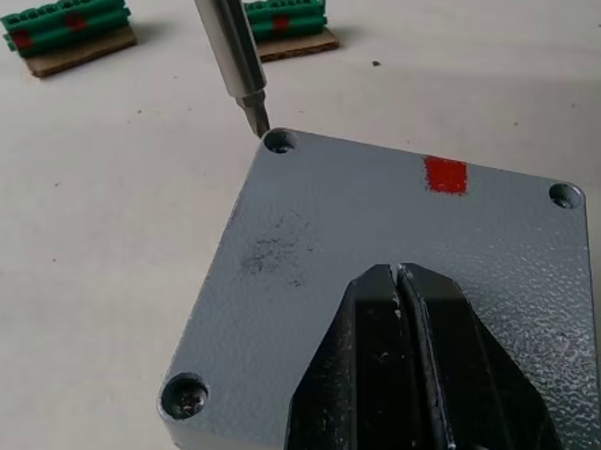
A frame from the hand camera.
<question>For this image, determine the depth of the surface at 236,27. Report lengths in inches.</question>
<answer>4.4</answer>
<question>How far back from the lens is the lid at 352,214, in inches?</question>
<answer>4.5</answer>
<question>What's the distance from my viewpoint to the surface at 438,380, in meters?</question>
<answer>0.064</answer>
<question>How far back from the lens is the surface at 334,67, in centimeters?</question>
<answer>22.9</answer>
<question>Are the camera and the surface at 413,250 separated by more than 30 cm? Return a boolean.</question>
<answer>false</answer>
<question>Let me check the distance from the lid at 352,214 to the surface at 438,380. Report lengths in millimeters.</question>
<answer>55</answer>
